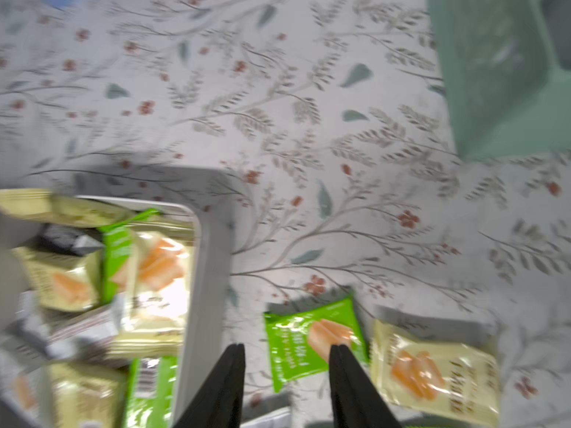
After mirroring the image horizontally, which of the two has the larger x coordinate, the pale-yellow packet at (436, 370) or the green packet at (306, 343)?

the green packet

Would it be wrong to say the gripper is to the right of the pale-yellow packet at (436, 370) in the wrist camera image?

yes

